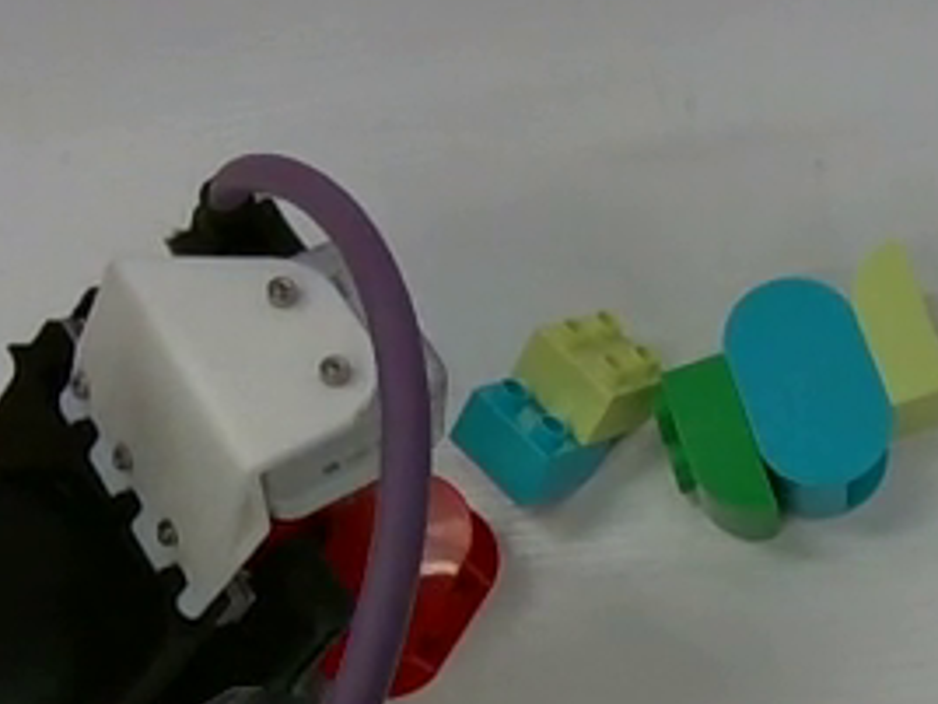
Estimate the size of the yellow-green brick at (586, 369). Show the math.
Actual size ≈ 3.9 cm
Edges: (542, 325), (639, 422)
Apparent size = √((639 − 542)² + (422 − 325)²) = 137 px
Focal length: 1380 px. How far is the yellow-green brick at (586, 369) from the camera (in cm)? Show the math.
Depth = focal length × actual size / apparent size = 1380 × 3.9 / 137 = 39.3 cm
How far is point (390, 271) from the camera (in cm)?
25.6
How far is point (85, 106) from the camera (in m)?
0.469
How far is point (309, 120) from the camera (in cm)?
45.7
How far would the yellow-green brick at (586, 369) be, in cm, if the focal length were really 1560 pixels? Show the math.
Depth = focal length × actual size / apparent size = 1560 × 3.9 / 137 = 44.4 cm
